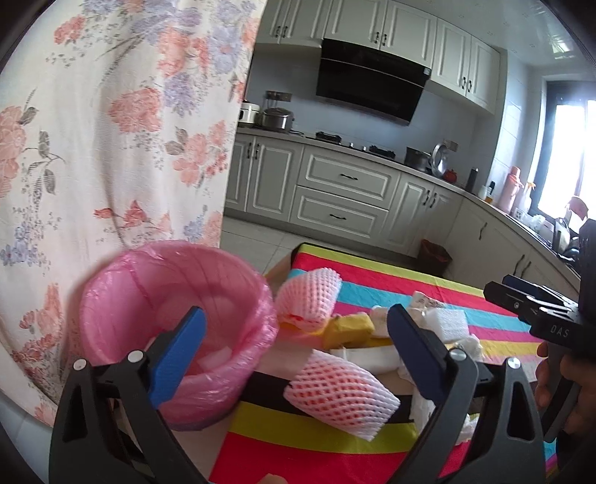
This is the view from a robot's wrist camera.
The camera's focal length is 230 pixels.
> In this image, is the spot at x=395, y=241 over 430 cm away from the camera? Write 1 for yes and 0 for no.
0
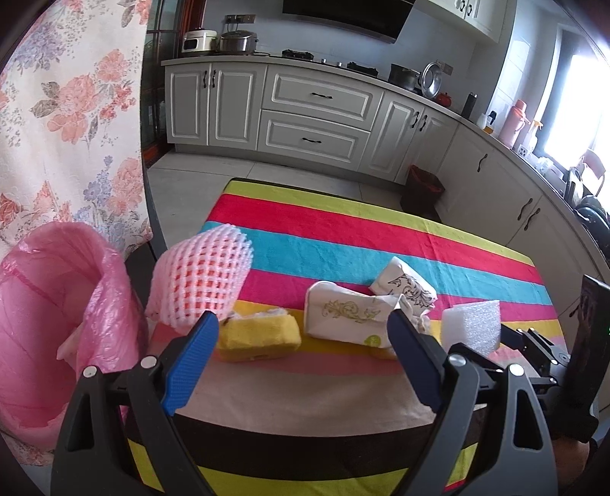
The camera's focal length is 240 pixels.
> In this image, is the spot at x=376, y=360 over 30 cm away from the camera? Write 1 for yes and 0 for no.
0
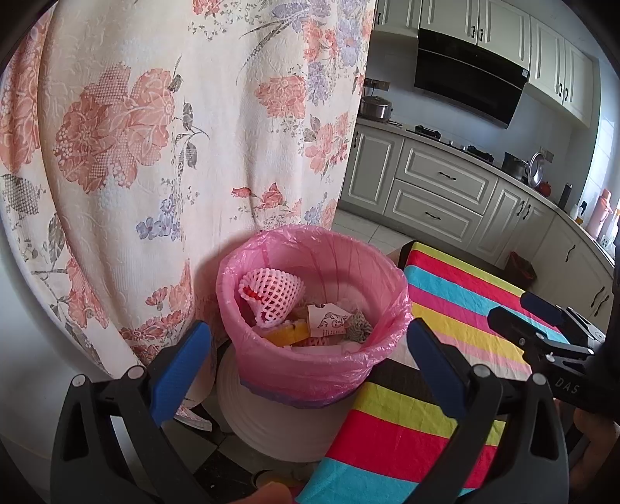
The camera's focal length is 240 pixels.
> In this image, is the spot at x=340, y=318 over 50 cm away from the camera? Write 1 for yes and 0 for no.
0
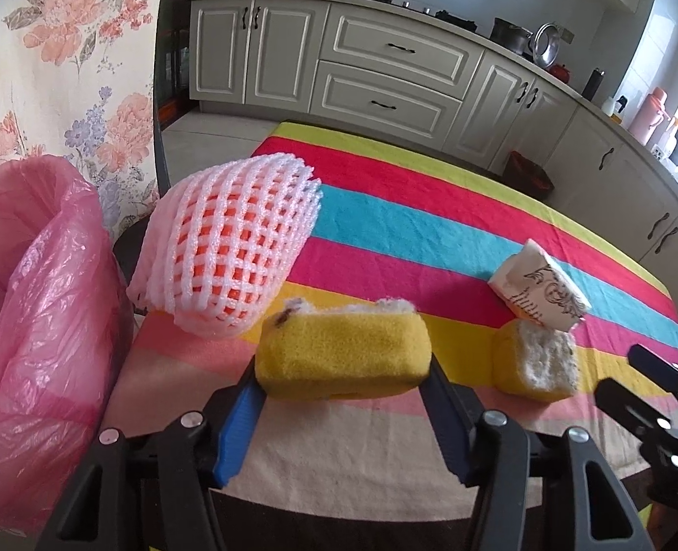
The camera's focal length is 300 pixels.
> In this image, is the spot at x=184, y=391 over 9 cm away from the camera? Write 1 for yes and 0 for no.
1
